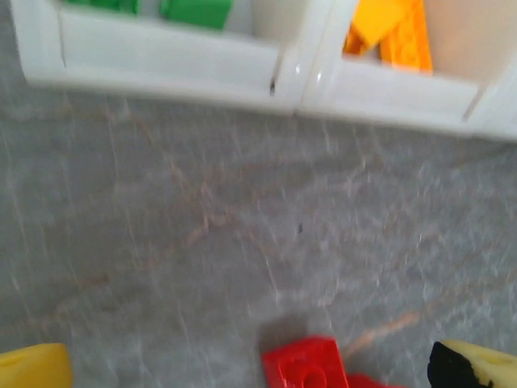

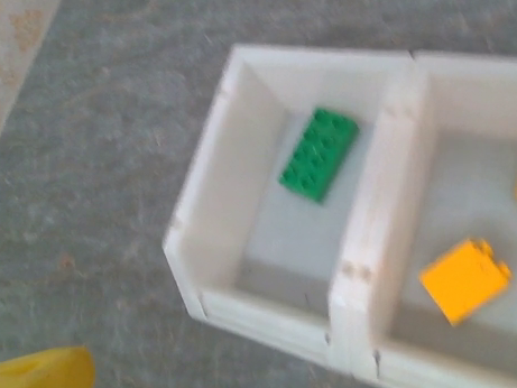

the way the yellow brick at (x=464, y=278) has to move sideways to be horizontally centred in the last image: left.
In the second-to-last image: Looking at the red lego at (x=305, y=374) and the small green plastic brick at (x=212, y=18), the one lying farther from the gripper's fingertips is the small green plastic brick.
